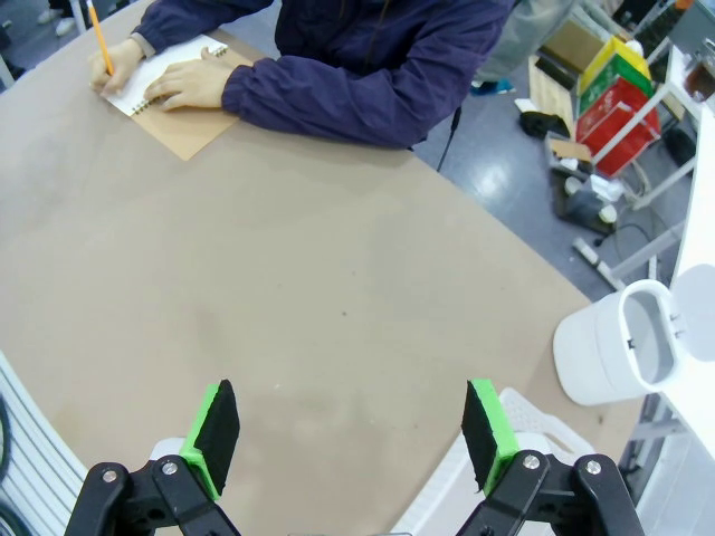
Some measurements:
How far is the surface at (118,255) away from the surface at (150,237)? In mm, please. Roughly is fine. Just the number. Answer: 47
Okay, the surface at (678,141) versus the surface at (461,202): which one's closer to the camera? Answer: surface at (461,202)
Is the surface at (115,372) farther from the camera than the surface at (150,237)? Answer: no
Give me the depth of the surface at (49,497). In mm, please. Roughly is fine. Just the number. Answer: 325
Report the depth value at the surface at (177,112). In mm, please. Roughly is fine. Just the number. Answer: 532
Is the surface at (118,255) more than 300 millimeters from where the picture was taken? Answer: yes
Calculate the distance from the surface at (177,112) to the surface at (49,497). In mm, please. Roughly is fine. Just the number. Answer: 552
